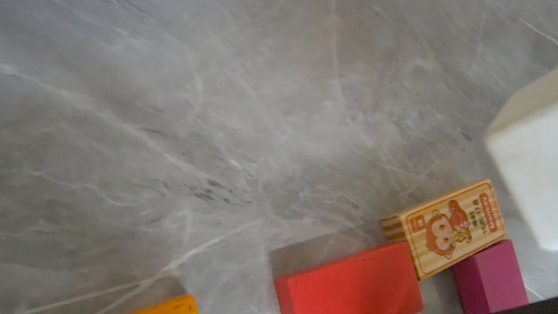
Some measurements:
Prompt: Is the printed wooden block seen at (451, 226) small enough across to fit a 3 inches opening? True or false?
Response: true

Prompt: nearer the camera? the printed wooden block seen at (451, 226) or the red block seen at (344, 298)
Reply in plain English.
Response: Of the printed wooden block seen at (451, 226) and the red block seen at (344, 298), the camera is closer to the red block.

